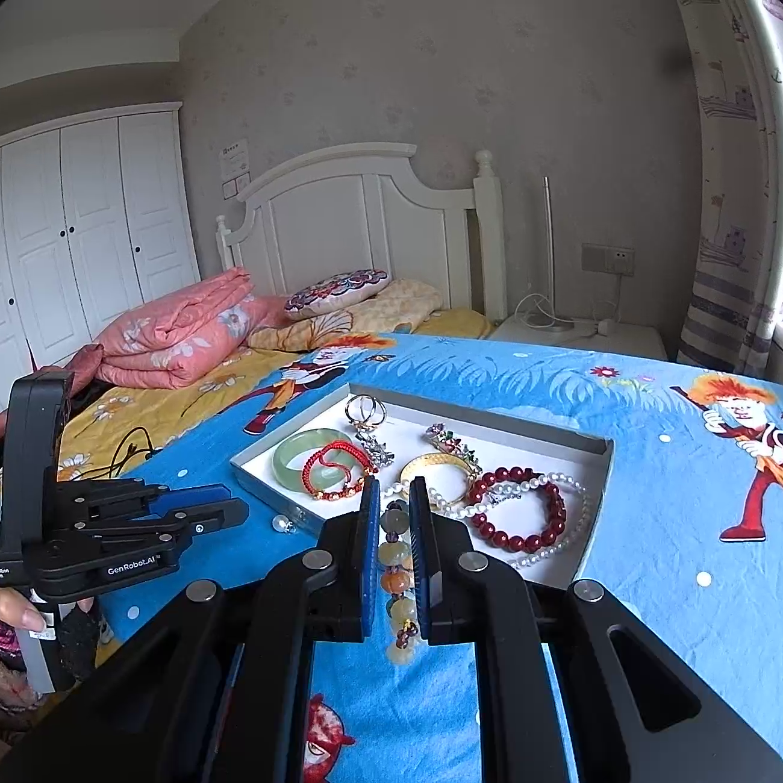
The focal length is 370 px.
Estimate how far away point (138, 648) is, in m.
0.046
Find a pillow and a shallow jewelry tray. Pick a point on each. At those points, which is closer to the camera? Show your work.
Pillow: at (344, 289), depth: about 113.5 cm
Shallow jewelry tray: at (508, 441), depth: about 33.0 cm
Comparison: 33.0 < 113.5
Answer: shallow jewelry tray
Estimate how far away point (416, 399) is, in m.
0.380
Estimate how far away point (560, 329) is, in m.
1.009
